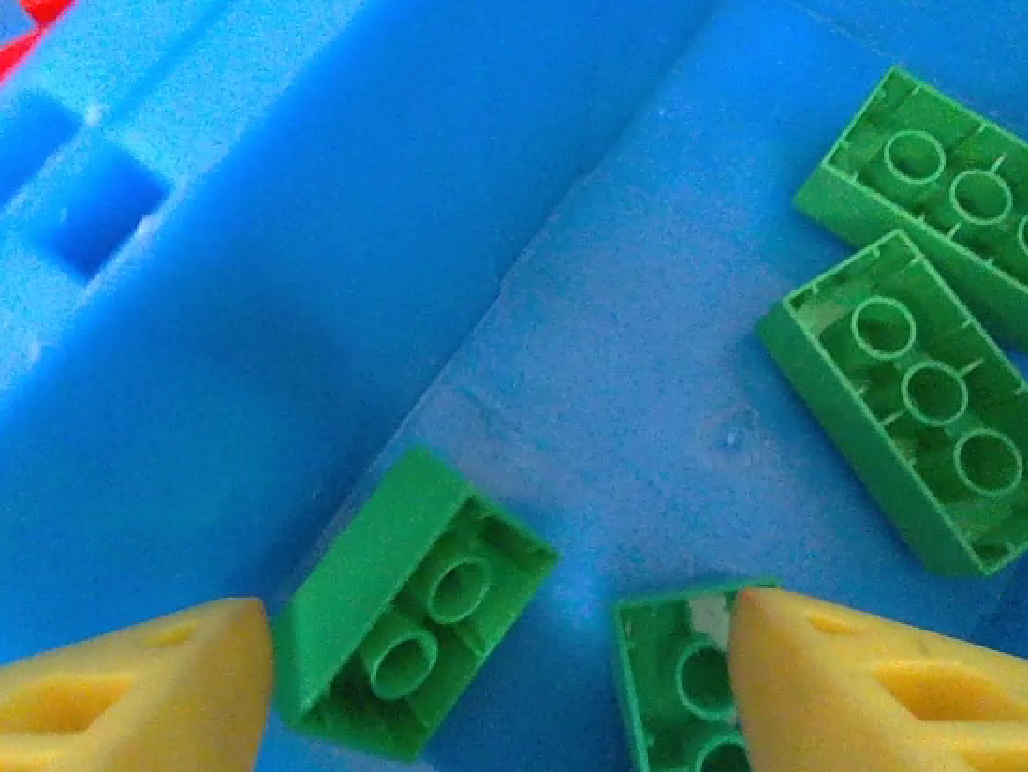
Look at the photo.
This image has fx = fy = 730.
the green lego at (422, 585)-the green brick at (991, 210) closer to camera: green lego
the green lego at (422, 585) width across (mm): 48
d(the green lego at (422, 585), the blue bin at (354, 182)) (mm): 74
